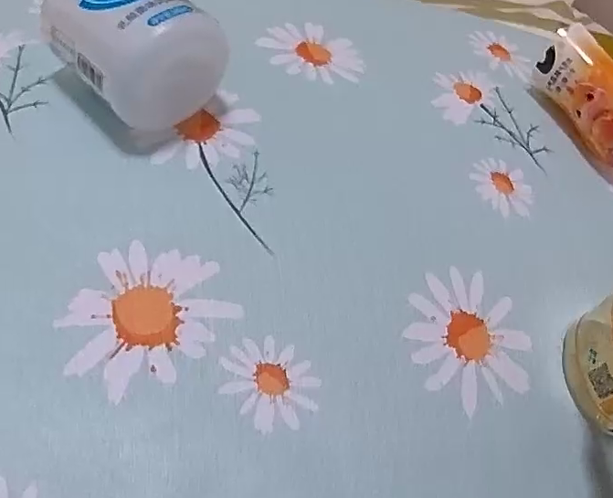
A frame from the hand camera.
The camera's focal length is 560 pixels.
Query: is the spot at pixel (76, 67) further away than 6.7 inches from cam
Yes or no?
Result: yes
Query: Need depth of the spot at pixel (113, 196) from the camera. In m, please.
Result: 0.226 metres, roughly.
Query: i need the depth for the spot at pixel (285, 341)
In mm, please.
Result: It's roughly 210 millimetres from the lens.
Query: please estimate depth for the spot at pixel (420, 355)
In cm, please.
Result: Approximately 22.2 centimetres.
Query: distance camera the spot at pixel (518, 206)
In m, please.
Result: That's 0.289 metres.
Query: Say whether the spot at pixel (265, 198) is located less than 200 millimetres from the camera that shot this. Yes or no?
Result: no
